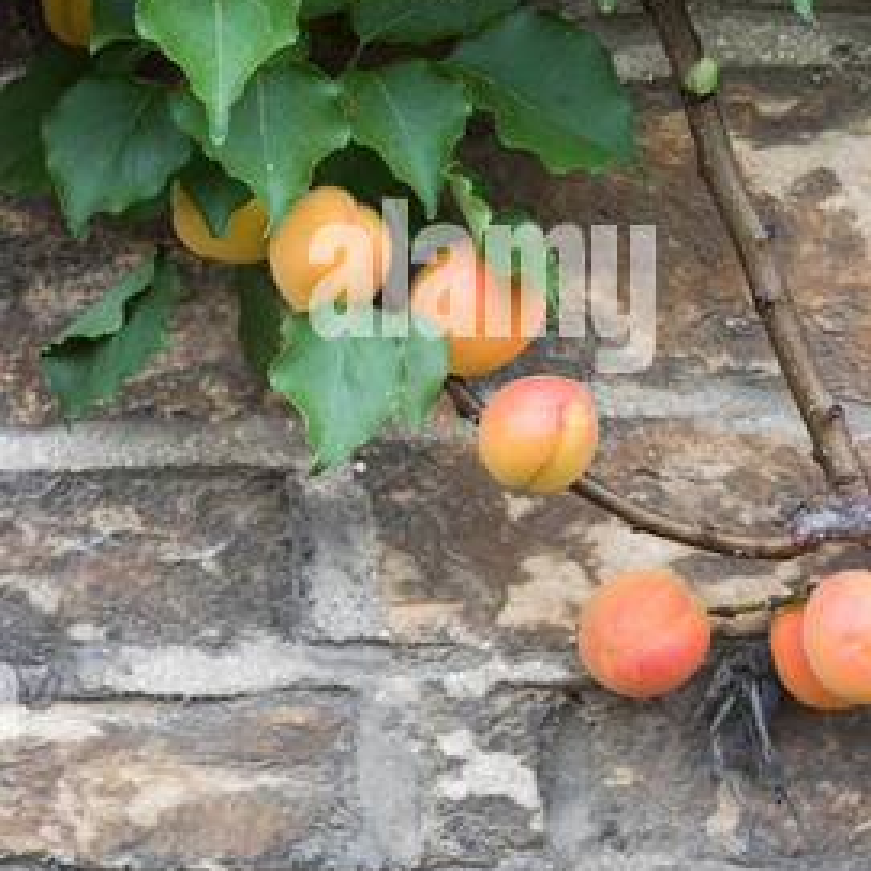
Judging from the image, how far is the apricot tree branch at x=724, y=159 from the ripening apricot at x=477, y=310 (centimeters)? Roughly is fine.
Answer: ~13 cm
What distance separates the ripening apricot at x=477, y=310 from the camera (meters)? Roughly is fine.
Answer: It's roughly 1.02 m from the lens.
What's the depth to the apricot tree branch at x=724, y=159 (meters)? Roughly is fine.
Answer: Close to 1.08 m.
